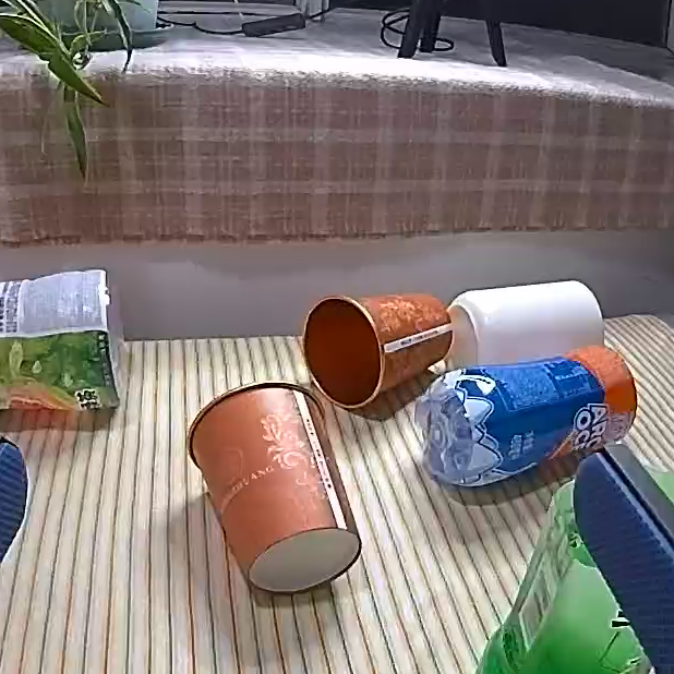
[request] If the robot picked up the white cylinder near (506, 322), which way would it have to carry it in the image to reach the orange paper cup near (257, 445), down or up?
[reply] down
[request] Going by the photo, to move the orange paper cup to where the green bottle is, would you go right or left?
[reply] right
[request] To bring the white cylinder to the orange paper cup, should the robot move it toward the left or the right side of the image?
[reply] left
[request] With respect to the image's vertical axis, is the green bottle displaced down or up from the white cylinder?
[reply] down
[request] Seen from the camera, does the white cylinder appear farther or closer than the green bottle?
[reply] farther
[request] The green bottle is the goal; which way does the orange paper cup move relative to the camera: farther or closer?
[reply] closer
